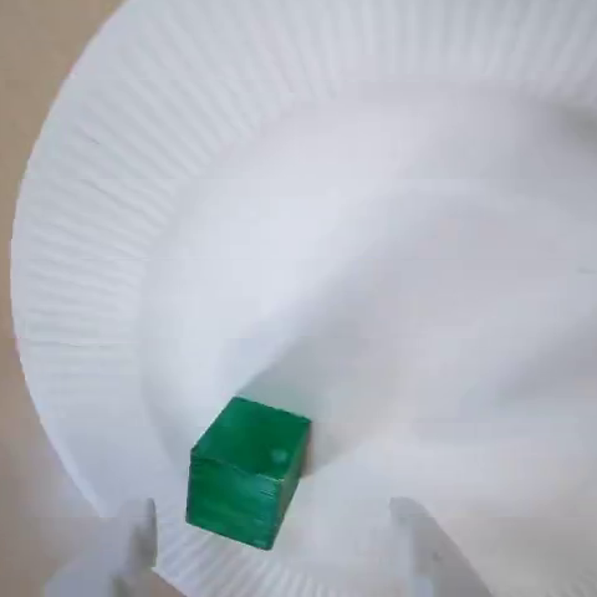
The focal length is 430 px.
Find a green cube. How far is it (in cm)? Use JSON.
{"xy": [246, 473], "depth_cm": 9.3}
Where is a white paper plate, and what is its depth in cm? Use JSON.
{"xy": [82, 311], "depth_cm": 10.9}
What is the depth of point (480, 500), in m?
0.117
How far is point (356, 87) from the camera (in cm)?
8.2
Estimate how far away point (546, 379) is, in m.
0.100
